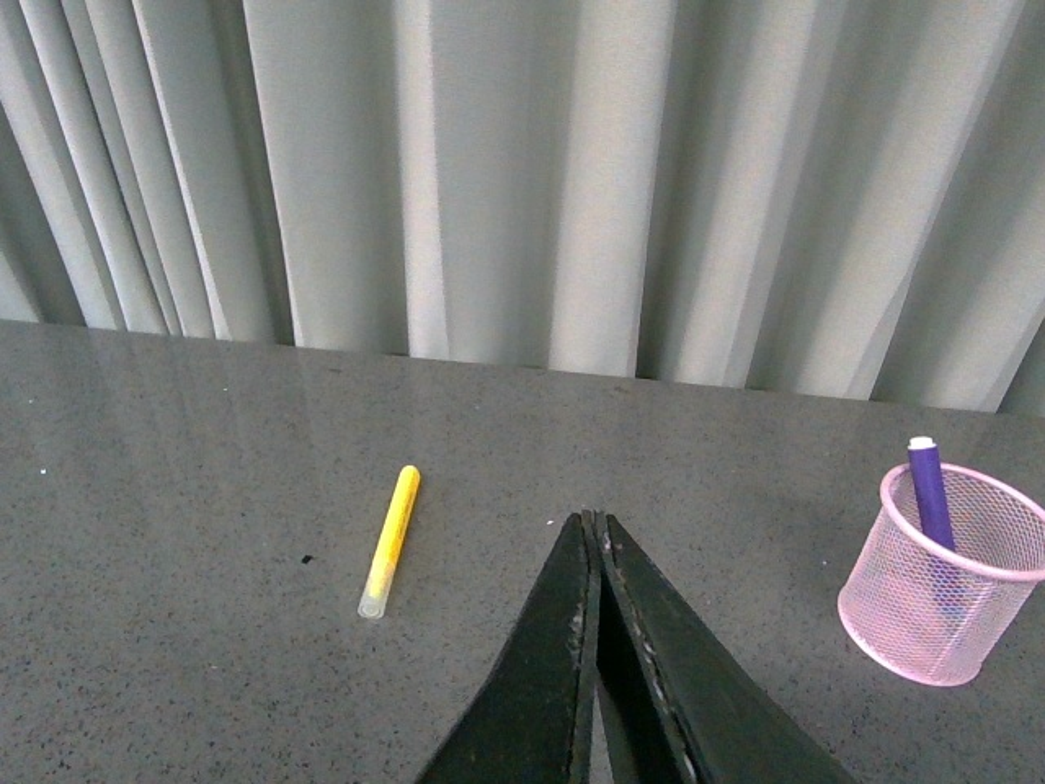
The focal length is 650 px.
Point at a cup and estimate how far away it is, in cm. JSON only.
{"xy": [942, 575], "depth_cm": 33.2}
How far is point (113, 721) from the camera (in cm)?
32.6
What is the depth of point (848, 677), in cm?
37.1
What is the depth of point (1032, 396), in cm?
65.1
